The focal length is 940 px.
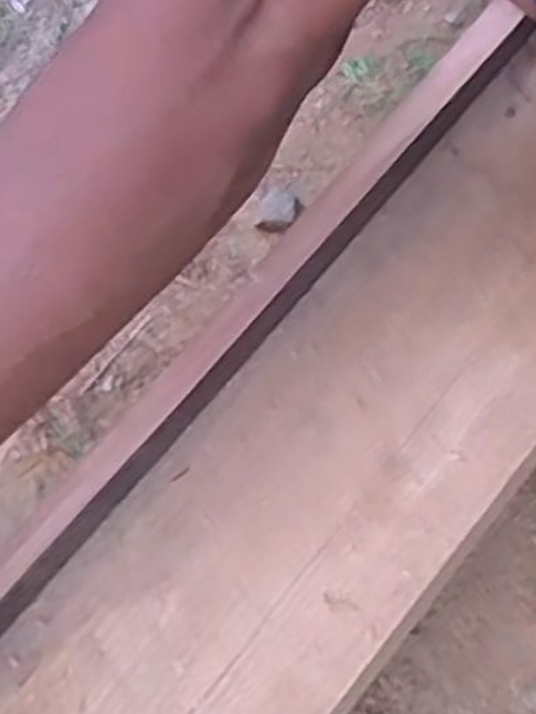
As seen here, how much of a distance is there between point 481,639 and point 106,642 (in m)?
0.186

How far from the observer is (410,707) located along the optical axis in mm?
483

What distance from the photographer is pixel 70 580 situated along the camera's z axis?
1.433 ft

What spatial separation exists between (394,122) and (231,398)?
0.507 ft

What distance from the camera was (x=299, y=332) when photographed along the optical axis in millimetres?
454

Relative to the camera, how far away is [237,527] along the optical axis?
1.413ft

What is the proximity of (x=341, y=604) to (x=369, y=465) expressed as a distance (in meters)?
0.059

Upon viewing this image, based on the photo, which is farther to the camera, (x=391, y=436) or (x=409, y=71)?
(x=409, y=71)

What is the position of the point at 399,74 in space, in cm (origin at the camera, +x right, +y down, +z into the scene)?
(8.3, -17.9, 56.9)

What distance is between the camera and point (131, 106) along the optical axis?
1.034 feet

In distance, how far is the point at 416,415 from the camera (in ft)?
1.403

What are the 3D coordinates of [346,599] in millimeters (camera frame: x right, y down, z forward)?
(34, 101, 416)

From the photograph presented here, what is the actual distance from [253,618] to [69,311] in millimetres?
165

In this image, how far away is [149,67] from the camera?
312 mm

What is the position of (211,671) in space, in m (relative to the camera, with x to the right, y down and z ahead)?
(-0.022, 0.128, 0.418)

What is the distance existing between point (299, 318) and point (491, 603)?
17.7 centimetres

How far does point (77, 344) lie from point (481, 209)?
0.214 metres

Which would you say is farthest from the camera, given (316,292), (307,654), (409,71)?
(409,71)

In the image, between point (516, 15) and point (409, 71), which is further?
point (409, 71)

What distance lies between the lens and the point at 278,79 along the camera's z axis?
12.86 inches

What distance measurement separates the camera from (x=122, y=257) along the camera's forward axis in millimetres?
336

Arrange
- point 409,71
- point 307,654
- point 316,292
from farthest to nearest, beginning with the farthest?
point 409,71
point 316,292
point 307,654
